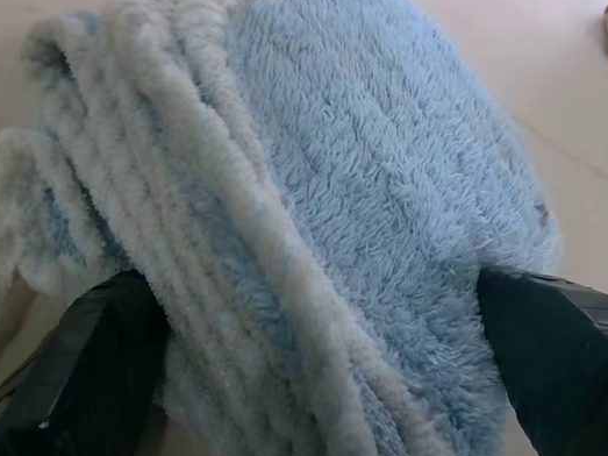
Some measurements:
Tell me how far into the scene the folded towel at (352, 192) sits, measured from the camera.
~8.9 cm
In the actual world, the surface at (251, 199) is how far from the folded towel at (352, 192)?
~2.7 cm
Could you work out the distance between the surface at (297, 193) and the surface at (567, 455)?
~6.0 cm
What depth would a depth sensor at the camera report for the surface at (297, 193)?
~8.3 cm
Estimate the camera's range to the surface at (251, 199).
~6.9 cm
Give me the direct distance from the surface at (422, 58) to the surface at (141, 182).
~7.8 cm
